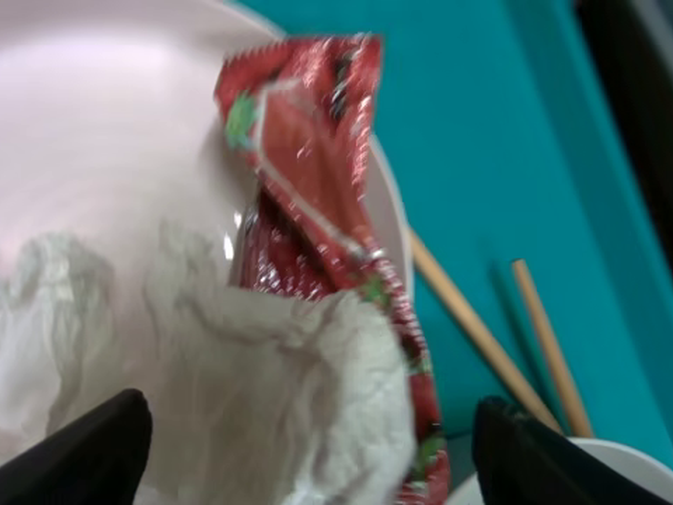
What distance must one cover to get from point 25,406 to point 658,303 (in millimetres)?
229

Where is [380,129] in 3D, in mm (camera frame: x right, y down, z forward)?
(17, -47, 174)

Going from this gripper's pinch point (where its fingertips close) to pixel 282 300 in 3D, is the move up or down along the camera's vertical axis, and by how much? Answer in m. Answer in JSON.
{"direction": "up", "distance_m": 0.021}

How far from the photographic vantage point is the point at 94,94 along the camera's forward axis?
14.5cm

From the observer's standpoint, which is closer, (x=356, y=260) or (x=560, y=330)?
(x=356, y=260)

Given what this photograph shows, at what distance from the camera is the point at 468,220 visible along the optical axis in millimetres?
180

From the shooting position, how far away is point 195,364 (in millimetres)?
142

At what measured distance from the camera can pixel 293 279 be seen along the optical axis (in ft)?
0.432

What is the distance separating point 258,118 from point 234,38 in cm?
3.8

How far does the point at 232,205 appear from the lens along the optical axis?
0.154 meters

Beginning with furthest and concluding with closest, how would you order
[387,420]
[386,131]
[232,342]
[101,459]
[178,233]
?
[386,131]
[178,233]
[232,342]
[387,420]
[101,459]

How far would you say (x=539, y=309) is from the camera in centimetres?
17.5

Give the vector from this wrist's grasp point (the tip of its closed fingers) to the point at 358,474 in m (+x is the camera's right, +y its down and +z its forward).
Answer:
(0.010, 0.014, 0.004)

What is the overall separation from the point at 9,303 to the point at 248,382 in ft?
0.262

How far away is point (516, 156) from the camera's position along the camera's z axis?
0.188m

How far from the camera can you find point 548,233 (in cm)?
18.8

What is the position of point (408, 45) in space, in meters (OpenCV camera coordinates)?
(0.028, -0.082, 0.181)

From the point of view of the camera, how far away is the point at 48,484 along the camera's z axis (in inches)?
2.34

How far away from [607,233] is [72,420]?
0.683ft

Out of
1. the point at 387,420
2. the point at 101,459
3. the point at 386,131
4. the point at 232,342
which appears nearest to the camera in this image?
the point at 101,459

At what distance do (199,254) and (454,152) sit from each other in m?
0.105

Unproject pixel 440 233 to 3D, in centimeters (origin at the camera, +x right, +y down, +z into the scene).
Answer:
(4.0, -0.7, 17.6)

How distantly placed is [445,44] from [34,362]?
0.187m

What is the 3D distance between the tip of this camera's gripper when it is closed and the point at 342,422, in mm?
7

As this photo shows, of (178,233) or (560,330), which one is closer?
(178,233)

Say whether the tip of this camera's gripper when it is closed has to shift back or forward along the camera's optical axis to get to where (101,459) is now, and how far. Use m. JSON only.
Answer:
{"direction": "back", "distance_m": 0.021}
